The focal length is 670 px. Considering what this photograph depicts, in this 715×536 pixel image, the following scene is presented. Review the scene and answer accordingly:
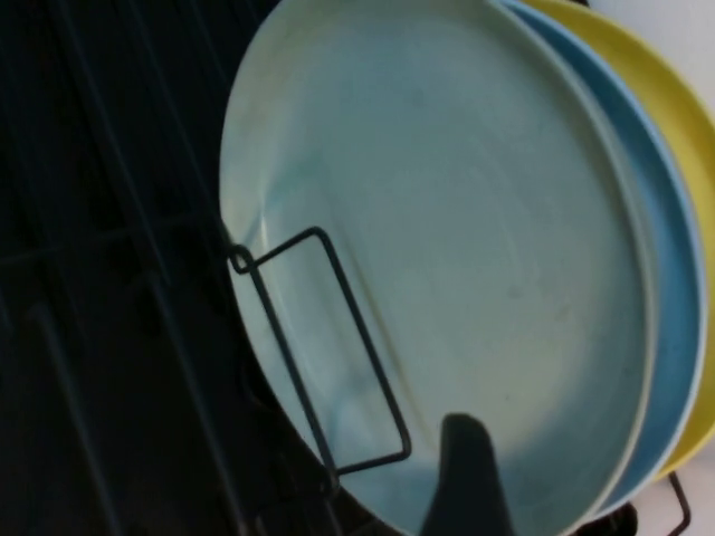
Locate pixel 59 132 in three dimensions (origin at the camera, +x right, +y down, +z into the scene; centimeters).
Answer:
(-13.1, -6.5, 30.9)

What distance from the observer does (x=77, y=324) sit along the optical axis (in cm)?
28.7

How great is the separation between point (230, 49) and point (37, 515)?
0.243 metres

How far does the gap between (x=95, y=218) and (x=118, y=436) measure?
0.318 feet

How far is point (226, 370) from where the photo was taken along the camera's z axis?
0.316m

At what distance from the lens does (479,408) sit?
22.1 centimetres

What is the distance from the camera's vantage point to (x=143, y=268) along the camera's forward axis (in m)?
0.310

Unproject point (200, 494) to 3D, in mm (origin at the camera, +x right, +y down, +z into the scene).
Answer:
(-64, 95, 295)

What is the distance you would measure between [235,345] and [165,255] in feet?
0.175

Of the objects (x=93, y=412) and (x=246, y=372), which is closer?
(x=93, y=412)

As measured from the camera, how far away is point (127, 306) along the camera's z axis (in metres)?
0.301

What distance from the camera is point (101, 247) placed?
302 millimetres

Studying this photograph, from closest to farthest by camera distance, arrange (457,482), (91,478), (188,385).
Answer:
1. (457,482)
2. (91,478)
3. (188,385)

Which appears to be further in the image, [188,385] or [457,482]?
[188,385]

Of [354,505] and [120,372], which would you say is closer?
[120,372]

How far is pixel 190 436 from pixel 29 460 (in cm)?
6.5

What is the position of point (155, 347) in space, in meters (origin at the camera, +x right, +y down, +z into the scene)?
(-0.086, 0.032, 0.302)

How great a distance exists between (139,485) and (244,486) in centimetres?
4.8

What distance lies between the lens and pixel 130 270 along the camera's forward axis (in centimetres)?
30.6

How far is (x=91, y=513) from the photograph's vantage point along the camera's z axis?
0.268 meters

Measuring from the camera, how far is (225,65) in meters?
0.359

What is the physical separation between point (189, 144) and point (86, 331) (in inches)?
4.19

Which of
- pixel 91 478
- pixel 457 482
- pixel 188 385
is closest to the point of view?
pixel 457 482
